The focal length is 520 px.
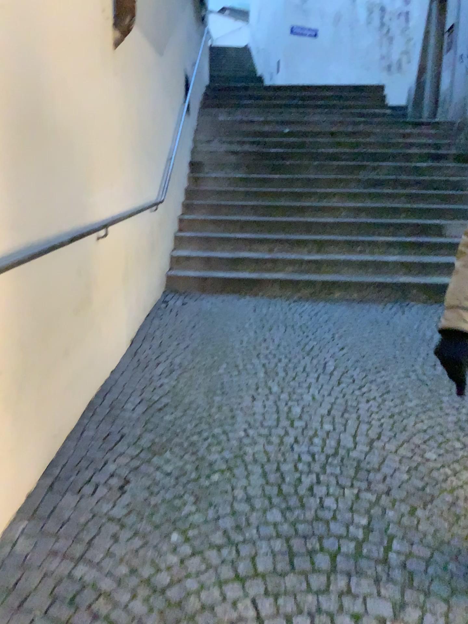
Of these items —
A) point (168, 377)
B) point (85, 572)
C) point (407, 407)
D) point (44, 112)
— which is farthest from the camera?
point (168, 377)

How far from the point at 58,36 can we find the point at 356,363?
2.30m

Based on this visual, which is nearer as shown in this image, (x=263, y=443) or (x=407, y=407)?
(x=263, y=443)

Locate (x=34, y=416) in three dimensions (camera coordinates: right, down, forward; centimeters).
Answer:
(-69, 39, 180)

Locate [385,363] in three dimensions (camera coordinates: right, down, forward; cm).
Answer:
(93, 36, 318)

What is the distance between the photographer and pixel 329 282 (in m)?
4.78

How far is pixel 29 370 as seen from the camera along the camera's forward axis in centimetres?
176

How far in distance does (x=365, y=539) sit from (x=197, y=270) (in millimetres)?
3424

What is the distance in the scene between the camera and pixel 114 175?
2732 millimetres

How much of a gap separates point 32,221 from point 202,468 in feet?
3.67

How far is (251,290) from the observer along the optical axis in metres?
4.65

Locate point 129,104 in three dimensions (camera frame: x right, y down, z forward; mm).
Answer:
(-604, -1165, 3012)

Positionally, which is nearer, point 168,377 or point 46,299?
point 46,299

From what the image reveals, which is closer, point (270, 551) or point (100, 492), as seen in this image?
point (270, 551)

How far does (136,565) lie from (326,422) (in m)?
1.20

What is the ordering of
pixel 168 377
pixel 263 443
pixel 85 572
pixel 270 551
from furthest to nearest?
pixel 168 377 > pixel 263 443 > pixel 270 551 > pixel 85 572

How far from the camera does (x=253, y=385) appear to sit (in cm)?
282

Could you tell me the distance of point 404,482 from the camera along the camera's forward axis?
1996 millimetres

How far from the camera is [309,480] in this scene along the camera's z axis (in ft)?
6.57

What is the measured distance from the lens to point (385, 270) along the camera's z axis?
494 centimetres

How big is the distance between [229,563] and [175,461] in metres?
0.58

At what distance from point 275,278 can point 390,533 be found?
3.24 m

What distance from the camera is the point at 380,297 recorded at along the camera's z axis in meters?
4.52
